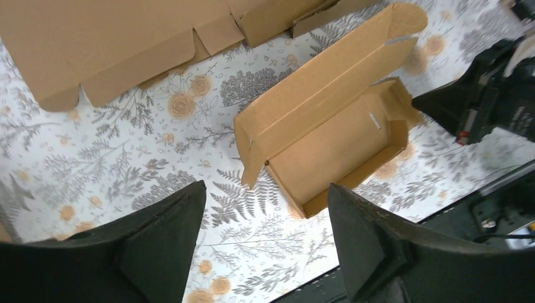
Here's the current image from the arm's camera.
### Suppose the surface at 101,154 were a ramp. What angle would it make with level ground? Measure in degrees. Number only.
0

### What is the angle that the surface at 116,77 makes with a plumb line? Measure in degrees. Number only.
58

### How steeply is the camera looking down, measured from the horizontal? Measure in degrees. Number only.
86

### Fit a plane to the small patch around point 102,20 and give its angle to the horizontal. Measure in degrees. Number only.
3

